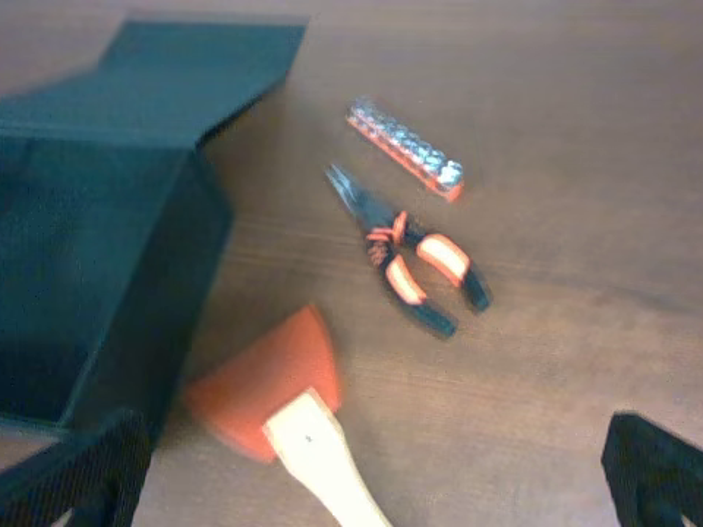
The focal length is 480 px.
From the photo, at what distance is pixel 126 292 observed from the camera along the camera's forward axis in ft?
0.812

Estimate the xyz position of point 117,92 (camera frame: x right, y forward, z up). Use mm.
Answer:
(-196, 407, 144)

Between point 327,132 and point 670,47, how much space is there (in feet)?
1.070

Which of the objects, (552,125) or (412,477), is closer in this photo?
(412,477)

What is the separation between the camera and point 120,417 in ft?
0.293

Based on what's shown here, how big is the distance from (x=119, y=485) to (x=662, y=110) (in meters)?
0.457

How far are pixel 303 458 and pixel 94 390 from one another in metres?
0.113

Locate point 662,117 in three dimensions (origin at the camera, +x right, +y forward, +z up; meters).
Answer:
(0.260, 0.380, 0.122)

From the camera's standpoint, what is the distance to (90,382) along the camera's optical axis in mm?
221

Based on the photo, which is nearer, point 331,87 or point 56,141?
point 56,141

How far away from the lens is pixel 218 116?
34.8 cm

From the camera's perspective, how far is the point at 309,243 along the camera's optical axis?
357 millimetres

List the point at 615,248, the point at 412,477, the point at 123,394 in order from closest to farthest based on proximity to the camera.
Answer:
the point at 123,394 < the point at 412,477 < the point at 615,248

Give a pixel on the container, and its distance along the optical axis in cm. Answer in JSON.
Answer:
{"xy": [189, 278], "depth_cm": 31.2}

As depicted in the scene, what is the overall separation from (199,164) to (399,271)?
5.76 inches

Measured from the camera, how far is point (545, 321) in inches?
12.09

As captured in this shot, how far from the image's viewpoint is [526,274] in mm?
325

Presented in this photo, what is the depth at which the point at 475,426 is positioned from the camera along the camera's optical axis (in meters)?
0.281

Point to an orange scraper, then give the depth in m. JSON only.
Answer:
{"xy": [270, 395], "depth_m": 0.303}
